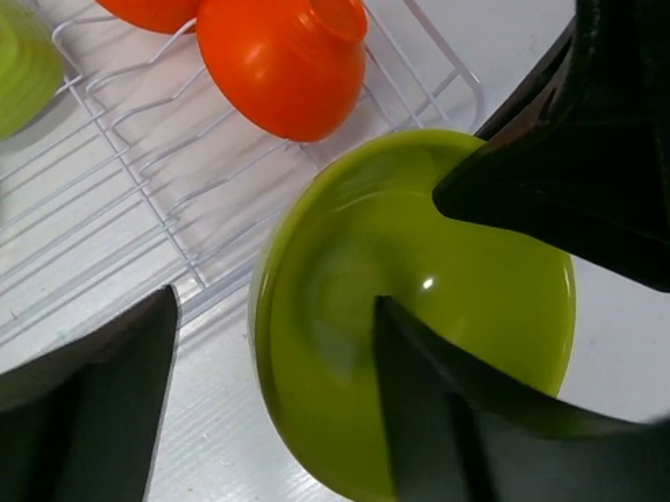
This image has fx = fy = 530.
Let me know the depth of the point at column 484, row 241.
roughly 196 mm
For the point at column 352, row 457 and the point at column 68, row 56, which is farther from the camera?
the point at column 68, row 56
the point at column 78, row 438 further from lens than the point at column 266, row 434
nope
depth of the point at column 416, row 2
roughly 403 mm
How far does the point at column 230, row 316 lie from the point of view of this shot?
roughly 372 mm
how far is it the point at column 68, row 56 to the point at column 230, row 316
roughly 225 mm
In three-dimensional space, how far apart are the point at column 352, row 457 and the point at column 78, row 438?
roughly 100 mm
